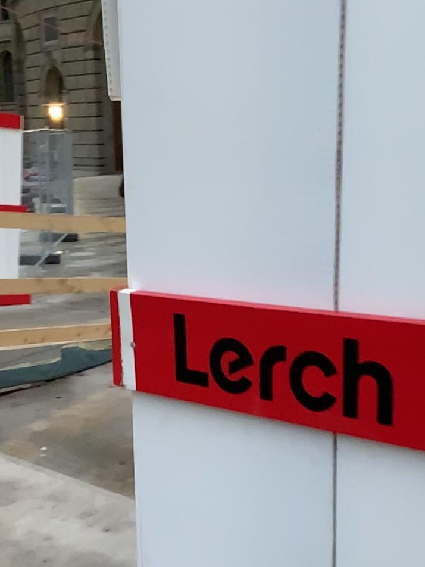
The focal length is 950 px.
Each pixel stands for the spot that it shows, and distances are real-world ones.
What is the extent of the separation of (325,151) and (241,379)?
1.03 feet

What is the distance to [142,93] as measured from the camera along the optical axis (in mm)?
1322

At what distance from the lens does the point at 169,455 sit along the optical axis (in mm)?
1363

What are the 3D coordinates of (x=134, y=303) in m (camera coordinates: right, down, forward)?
(-0.11, 0.03, 1.38)

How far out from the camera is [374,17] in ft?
3.45

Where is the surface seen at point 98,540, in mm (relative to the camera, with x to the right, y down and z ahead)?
(-372, 839, 3036)

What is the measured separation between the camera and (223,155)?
123 cm

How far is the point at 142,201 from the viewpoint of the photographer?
134cm

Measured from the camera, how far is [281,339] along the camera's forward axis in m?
1.17

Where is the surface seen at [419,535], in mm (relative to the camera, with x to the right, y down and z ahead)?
(241, 294, 1108)

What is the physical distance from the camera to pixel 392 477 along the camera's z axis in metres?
1.12

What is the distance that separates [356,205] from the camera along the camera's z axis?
3.60 feet

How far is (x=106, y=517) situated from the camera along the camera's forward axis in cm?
321
